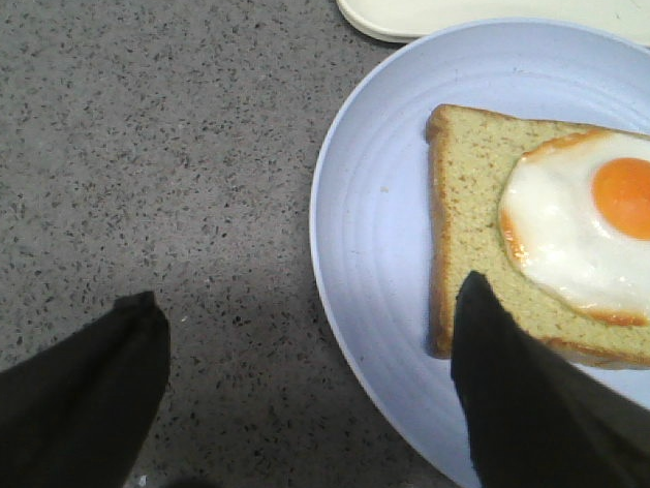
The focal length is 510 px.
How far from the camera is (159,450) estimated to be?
7.76 inches

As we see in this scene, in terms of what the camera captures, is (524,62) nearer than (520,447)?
No

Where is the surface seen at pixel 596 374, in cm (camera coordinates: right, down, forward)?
(11.5, 5.5, 22.0)

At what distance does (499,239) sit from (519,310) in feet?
0.10

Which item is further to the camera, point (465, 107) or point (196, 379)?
point (465, 107)

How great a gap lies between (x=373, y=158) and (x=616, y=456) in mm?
188

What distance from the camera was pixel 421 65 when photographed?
9.67 inches

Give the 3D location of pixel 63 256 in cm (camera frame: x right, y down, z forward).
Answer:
(-11.2, 0.5, 22.0)

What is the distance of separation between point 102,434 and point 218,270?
0.14 m

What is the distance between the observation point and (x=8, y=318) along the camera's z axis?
0.686ft

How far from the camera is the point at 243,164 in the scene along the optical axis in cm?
24.4

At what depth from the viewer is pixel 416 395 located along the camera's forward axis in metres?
0.20

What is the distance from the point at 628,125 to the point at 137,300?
266mm

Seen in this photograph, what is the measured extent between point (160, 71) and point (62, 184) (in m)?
0.07

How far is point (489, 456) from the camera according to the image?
9.7 centimetres

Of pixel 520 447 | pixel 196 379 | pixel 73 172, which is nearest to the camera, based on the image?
pixel 520 447

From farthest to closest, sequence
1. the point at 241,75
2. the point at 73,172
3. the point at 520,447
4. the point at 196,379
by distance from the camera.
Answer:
the point at 241,75 > the point at 73,172 > the point at 196,379 > the point at 520,447

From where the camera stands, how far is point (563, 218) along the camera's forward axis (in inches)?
8.30

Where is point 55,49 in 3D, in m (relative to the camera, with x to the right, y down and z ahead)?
(-0.138, -0.100, 0.257)

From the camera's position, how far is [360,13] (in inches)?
10.59

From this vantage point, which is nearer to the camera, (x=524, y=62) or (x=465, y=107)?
(x=465, y=107)

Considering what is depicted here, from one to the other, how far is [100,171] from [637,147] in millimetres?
246

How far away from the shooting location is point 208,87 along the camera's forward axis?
257mm
